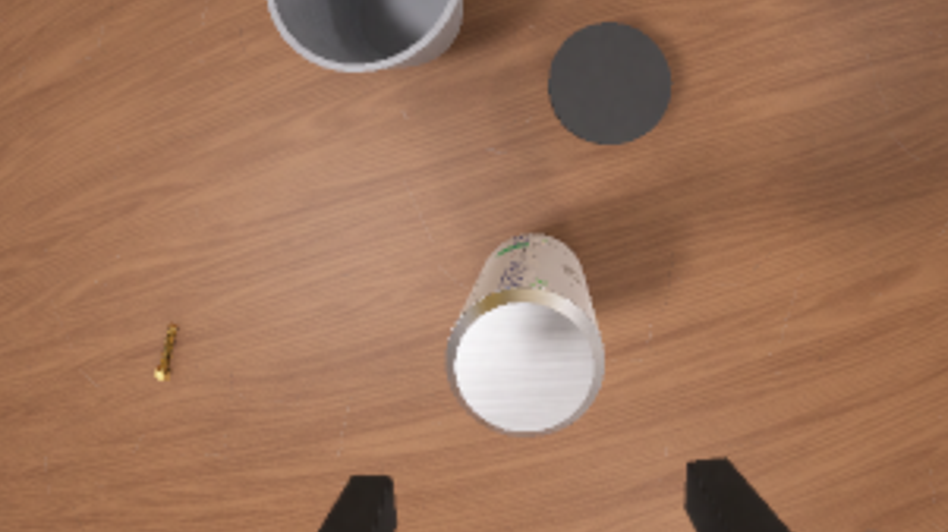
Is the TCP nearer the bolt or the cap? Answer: cap
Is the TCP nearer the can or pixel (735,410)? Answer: can
